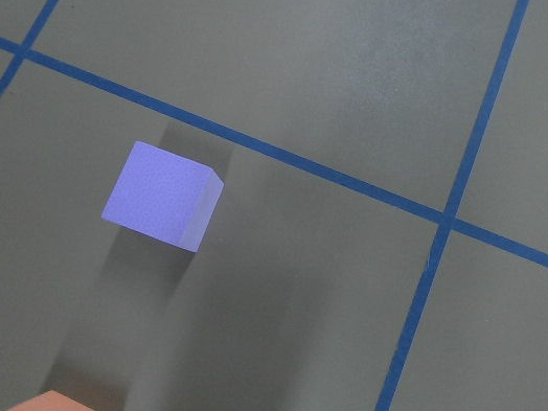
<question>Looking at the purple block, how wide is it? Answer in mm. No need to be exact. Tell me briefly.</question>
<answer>The estimated width of the purple block is 77 mm.</answer>
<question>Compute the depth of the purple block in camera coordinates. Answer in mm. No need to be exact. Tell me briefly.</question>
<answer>From the lens, the purple block is about 348 mm away.</answer>
